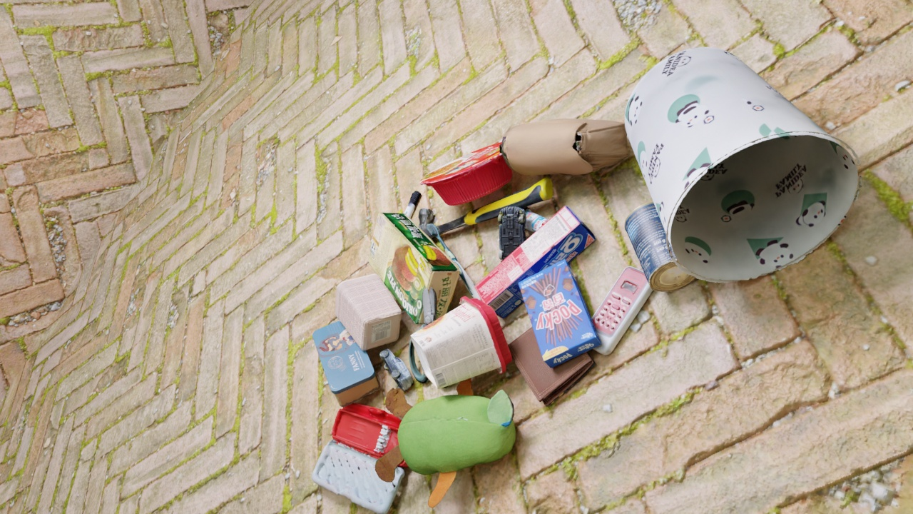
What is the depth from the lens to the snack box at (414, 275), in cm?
122.3
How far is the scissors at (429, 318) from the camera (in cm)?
112.1
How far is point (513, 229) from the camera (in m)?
1.109
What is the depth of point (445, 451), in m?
0.958
